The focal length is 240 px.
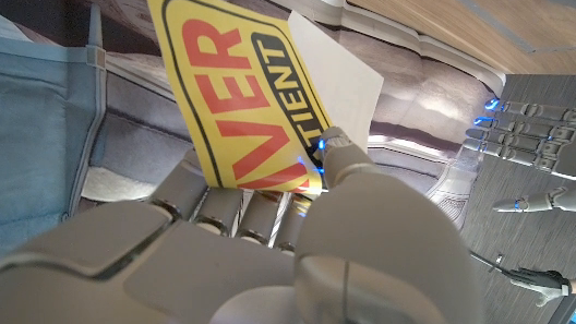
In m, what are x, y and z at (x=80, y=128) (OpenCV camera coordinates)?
(-0.339, -0.050, 0.392)

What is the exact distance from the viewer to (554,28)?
0.461 metres

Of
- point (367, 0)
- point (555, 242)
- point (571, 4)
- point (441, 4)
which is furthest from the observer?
point (555, 242)

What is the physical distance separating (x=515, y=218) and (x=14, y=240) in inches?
89.94

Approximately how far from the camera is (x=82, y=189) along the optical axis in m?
0.400

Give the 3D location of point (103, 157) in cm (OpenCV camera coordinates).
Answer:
(-30.7, -0.6, 39.6)

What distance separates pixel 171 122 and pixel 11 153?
0.781ft

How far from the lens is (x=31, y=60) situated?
14.38 inches

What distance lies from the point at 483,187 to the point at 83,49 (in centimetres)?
215.8

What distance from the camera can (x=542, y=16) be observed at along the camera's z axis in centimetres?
43.3

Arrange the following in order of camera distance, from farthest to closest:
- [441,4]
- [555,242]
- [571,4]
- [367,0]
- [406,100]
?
[555,242]
[406,100]
[367,0]
[441,4]
[571,4]

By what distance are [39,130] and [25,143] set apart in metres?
0.027

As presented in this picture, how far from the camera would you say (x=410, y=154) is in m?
0.705

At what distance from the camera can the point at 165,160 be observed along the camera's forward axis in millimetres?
431

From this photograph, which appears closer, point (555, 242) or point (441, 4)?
point (441, 4)

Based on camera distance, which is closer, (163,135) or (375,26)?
(163,135)

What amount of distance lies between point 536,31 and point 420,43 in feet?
0.650

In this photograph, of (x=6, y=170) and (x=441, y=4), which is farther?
(x=441, y=4)

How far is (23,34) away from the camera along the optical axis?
0.354 metres

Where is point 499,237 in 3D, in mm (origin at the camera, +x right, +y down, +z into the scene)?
(1417, 472, 1626)

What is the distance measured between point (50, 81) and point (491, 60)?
982 mm

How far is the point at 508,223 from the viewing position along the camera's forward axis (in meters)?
1.600

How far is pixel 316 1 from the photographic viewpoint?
1.681 feet
